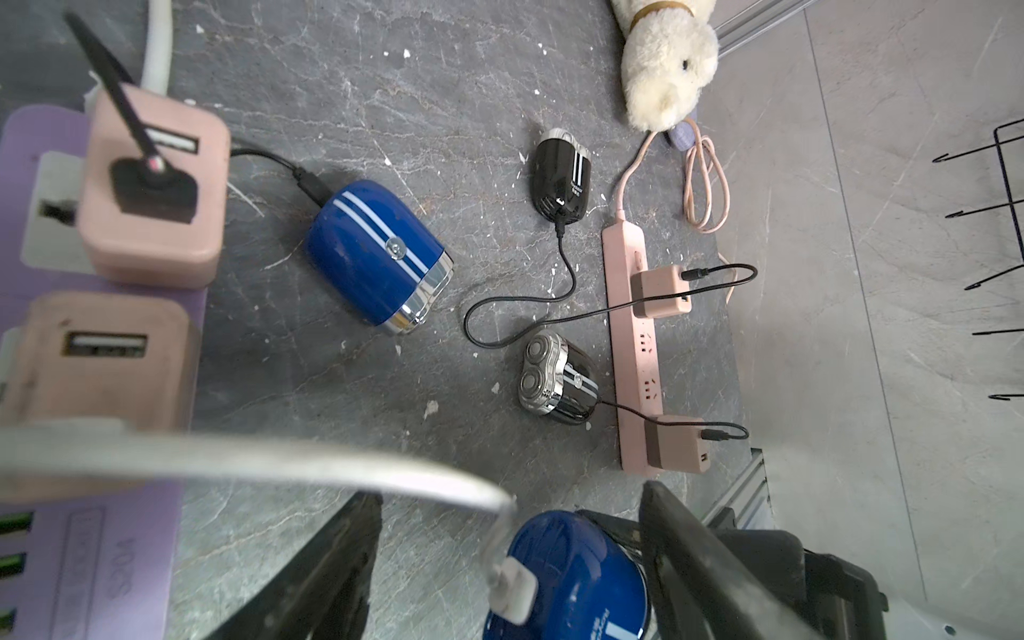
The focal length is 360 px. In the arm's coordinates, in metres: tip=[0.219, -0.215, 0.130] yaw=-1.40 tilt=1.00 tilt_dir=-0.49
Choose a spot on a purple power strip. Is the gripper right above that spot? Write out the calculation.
Purple power strip: at (90, 590)
Where the gripper would land: (345, 461)
Offset right in the image ≈ -0.078 m
Offset up in the image ≈ -0.022 m
Image right, in the arm's axes = (cos(yaw), sin(yaw)) = (cos(-1.40), sin(-1.40)) = (0.170, -0.985)
Image up, in the arm's axes = (-sin(yaw), cos(yaw)) = (0.985, 0.170)
Move = offset right × image right + offset up × image up = -0.078 × (0.170, -0.985) + (-0.022) × (0.985, 0.170) = (-0.035, 0.073) m
Goal = tip + move = (0.219, -0.215) + (-0.035, 0.073) = (0.184, -0.142) m
Distance to move = √((-0.035)² + 0.073²) = 0.081 m
Lined up (within 0.02 m)? 0.081 ≥ 0.02, so no
